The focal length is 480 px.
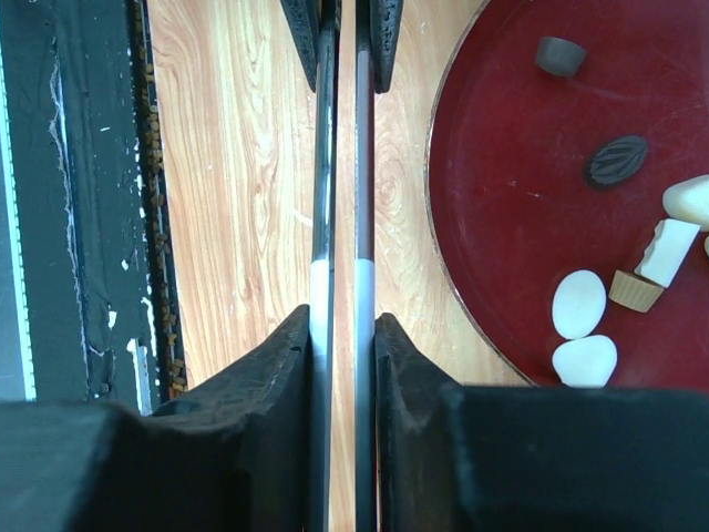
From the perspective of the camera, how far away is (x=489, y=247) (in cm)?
29.0

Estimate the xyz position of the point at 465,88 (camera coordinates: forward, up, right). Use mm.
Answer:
(287, 108, 68)

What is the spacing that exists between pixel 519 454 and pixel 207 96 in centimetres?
35.6

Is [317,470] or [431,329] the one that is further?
[431,329]

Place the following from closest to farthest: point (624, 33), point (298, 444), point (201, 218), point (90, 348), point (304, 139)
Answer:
point (298, 444) → point (624, 33) → point (304, 139) → point (201, 218) → point (90, 348)

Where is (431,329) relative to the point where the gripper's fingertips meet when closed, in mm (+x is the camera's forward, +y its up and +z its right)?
(157, -24, 53)

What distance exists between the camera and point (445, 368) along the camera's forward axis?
0.305 meters

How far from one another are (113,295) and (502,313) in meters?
0.289

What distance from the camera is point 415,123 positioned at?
0.302m

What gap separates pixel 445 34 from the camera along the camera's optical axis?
0.294 metres

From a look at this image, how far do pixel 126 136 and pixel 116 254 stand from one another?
3.53 inches

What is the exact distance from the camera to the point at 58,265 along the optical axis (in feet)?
1.248

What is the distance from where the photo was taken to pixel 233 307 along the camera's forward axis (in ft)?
1.127

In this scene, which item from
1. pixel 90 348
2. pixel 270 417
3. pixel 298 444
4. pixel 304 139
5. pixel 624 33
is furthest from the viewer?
pixel 90 348

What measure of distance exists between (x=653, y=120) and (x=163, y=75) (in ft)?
1.070

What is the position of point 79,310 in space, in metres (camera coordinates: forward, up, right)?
(0.376, -0.035, -0.216)

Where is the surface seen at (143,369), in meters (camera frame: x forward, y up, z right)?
(0.368, -0.080, -0.162)

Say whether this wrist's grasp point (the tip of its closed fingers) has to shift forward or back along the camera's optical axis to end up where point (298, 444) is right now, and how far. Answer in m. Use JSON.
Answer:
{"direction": "back", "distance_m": 0.042}

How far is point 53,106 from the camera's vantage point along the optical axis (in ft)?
1.224

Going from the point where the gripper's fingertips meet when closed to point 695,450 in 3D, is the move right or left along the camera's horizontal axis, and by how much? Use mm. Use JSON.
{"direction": "right", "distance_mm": 26}

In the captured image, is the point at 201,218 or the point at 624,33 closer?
the point at 624,33

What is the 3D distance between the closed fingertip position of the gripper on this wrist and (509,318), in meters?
0.170

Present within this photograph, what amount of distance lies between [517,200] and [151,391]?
11.84 inches

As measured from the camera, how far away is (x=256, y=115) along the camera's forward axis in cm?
33.2

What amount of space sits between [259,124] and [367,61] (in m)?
0.217

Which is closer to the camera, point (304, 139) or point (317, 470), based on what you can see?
point (317, 470)

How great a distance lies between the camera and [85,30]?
0.363 meters
